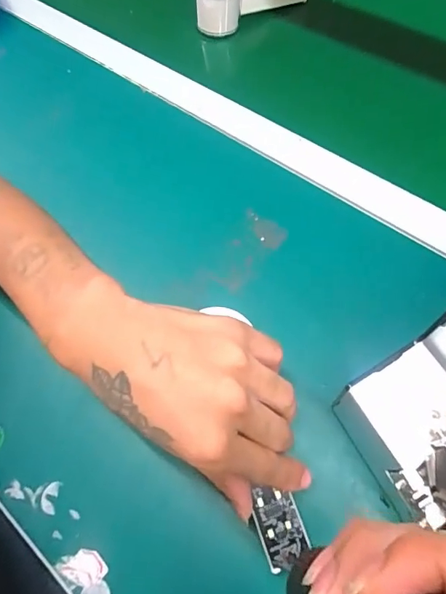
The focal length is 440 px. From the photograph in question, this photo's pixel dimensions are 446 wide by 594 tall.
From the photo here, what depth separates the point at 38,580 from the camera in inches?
16.96

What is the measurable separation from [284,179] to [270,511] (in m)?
0.275

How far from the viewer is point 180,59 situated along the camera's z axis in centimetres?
57.8

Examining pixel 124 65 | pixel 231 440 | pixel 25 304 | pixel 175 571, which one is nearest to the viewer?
pixel 231 440

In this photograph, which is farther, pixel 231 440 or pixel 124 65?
pixel 124 65

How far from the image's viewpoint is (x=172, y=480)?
333 mm

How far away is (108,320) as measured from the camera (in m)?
0.254

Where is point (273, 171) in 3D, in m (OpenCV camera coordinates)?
(0.050, -0.128, 0.425)

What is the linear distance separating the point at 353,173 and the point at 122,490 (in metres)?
0.321

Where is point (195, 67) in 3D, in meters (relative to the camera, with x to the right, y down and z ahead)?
(-0.040, -0.329, 0.582)

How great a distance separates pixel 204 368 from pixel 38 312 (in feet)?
0.346

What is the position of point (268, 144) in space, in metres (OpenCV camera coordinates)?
(0.046, -0.157, 0.427)

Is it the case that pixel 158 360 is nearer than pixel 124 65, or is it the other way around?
pixel 158 360

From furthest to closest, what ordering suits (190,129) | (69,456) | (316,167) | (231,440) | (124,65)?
(124,65) → (190,129) → (316,167) → (69,456) → (231,440)

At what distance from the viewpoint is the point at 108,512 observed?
0.328 metres

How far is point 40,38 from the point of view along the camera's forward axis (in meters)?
0.529

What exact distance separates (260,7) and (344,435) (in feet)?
1.643

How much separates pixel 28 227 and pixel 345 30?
49.2 centimetres

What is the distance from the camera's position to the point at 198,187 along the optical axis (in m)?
0.447

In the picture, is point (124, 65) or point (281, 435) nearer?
point (281, 435)

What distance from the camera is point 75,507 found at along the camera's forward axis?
330 mm

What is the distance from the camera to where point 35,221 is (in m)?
0.313

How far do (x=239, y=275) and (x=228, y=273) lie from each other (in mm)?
10
